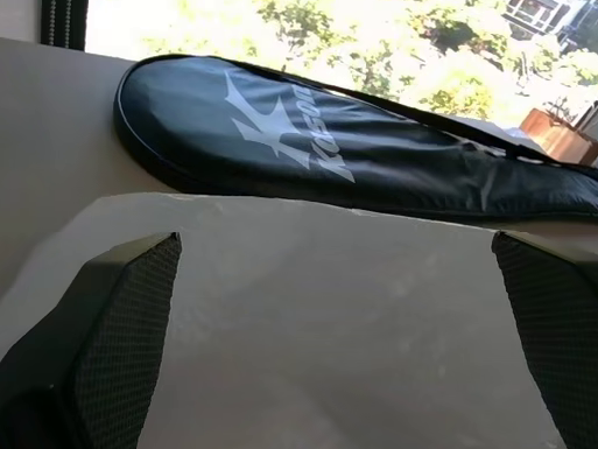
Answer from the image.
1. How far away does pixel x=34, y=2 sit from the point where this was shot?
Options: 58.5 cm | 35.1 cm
58.5 cm
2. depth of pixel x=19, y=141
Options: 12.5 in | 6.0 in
12.5 in
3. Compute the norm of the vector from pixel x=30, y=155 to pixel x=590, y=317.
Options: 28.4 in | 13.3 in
13.3 in
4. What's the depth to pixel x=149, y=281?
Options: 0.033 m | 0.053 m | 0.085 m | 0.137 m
0.085 m
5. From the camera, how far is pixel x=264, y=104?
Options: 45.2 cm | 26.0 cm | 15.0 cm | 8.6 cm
45.2 cm
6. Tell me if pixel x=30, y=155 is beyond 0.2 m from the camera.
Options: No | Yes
Yes
